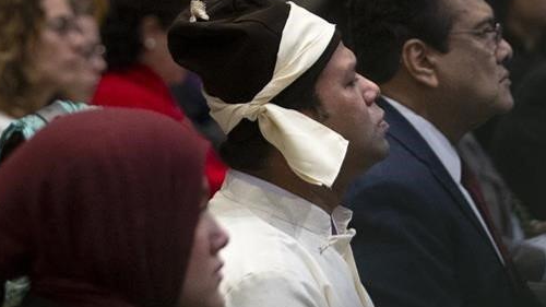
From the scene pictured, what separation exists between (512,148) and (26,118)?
107cm

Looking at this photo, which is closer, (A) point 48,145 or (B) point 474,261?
(A) point 48,145

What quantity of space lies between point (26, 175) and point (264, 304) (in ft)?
4.14

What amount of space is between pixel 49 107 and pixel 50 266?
439cm

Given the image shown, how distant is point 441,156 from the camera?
6894 millimetres

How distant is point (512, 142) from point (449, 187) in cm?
64

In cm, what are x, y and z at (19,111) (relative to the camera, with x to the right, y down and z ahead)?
(-73, -12, 1043)

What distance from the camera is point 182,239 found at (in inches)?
178

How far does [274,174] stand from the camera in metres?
6.04

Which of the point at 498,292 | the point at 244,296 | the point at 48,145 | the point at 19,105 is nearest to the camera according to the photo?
the point at 48,145

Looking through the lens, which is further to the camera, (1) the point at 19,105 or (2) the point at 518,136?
(1) the point at 19,105

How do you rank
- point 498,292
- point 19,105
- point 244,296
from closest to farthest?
point 244,296, point 498,292, point 19,105

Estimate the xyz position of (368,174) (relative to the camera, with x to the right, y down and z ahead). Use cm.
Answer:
(18, 4, 668)

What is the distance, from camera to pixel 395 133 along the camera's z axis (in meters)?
6.83

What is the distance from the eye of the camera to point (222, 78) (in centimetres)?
599

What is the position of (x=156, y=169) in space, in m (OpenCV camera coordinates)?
(-0.14, 0.02, 4.45)

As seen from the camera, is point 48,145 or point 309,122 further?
point 309,122

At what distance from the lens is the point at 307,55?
601cm

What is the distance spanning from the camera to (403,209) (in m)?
6.68

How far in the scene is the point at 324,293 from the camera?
587 cm

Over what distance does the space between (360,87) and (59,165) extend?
1863mm

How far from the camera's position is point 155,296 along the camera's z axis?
14.8ft

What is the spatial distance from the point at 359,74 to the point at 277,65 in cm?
42
